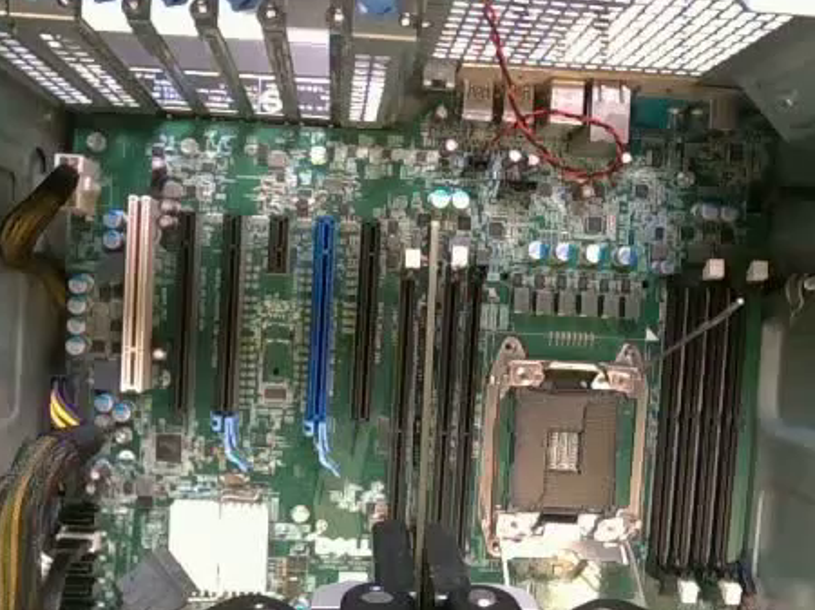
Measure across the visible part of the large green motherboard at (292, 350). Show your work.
Actual span ≈ 26.4 cm
Edge pixels: (66, 345), (649, 358)
Apparent span = √((649 − 66)² + (358 − 345)²) = 583 px
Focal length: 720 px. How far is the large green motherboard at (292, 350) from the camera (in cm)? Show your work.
Distance = focal length × actual span ÷ apparent span = 720 × 26.4 ÷ 583 = 32.6 cm
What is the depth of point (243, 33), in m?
0.220
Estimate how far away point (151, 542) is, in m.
0.326
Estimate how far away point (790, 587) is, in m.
0.309
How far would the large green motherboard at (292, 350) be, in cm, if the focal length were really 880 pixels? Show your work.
Distance = focal length × actual span ÷ apparent span = 880 × 26.4 ÷ 583 = 39.8 cm
